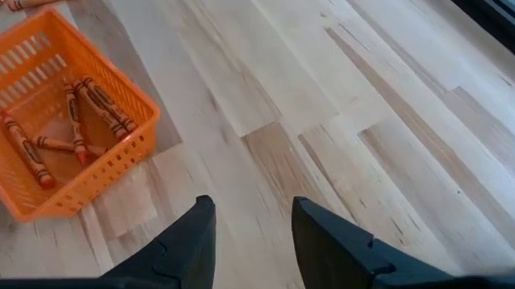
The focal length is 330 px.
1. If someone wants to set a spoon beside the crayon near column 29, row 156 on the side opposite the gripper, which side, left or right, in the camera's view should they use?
left
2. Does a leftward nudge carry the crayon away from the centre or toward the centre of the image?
away from the centre
